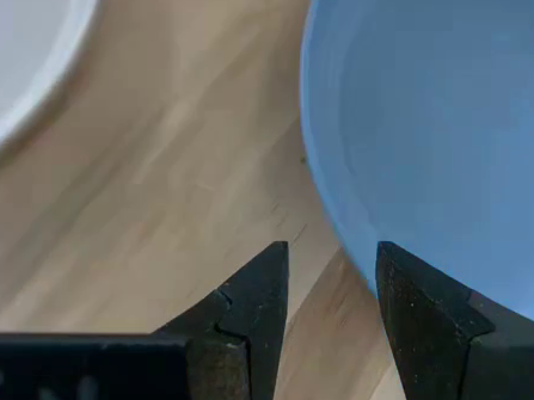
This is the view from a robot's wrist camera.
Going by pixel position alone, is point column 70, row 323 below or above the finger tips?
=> below
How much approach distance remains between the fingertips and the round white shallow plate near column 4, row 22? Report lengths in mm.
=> 37 mm
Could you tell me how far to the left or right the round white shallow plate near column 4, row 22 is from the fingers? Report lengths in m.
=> left by 0.106 m
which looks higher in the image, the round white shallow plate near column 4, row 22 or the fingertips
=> the round white shallow plate near column 4, row 22
